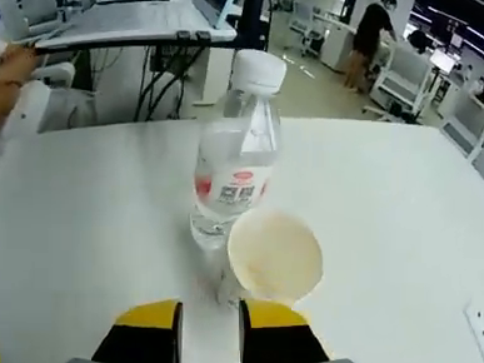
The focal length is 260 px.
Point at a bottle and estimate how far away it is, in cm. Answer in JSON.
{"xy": [239, 140], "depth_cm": 16.2}
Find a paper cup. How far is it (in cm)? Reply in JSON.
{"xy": [273, 259], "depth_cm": 17.1}
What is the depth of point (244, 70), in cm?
14.1
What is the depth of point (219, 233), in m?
0.221
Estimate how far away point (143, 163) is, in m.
0.323
